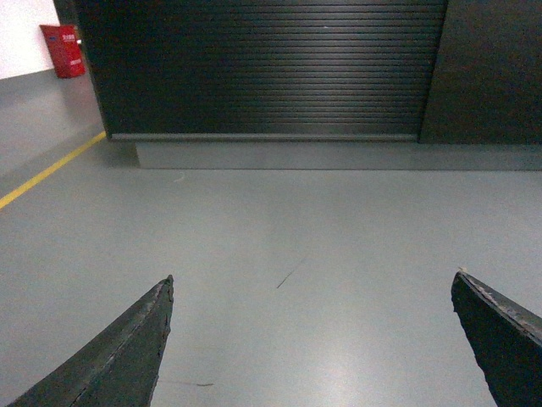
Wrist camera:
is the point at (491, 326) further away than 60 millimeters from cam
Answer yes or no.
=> yes
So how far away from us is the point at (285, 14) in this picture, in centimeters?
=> 125.5 centimeters
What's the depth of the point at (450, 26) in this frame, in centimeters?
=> 122.0 centimeters
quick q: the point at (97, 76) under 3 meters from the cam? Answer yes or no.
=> yes
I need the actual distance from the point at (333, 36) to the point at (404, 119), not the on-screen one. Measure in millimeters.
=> 444 millimeters
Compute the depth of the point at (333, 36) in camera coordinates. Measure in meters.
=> 1.285 meters
